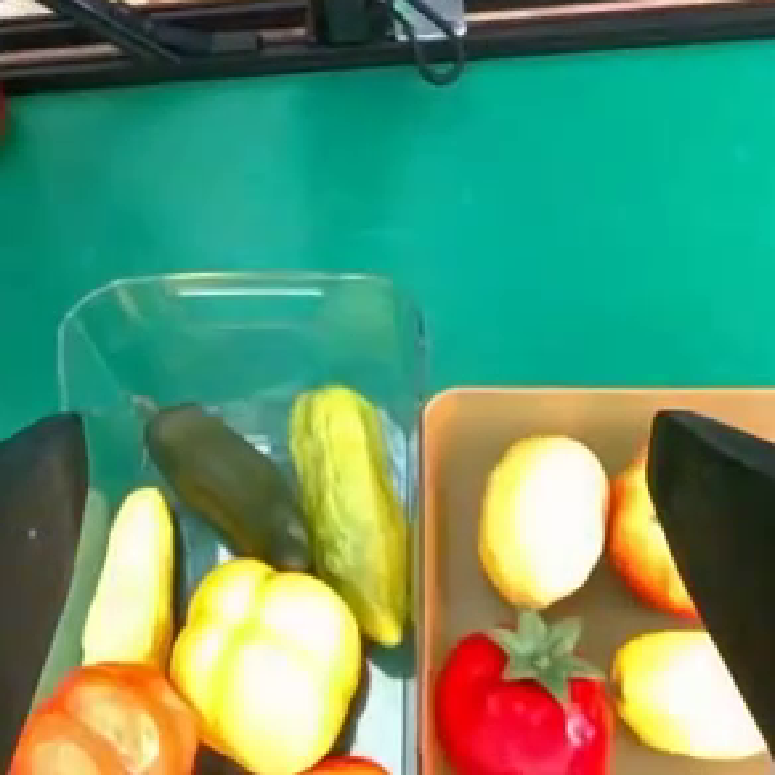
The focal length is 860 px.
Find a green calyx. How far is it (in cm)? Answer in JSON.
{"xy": [542, 662], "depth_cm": 33.7}
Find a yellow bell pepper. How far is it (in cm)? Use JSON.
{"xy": [266, 662], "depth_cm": 32.6}
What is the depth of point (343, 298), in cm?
40.5
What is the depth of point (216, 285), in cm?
41.2
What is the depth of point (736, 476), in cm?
8.9
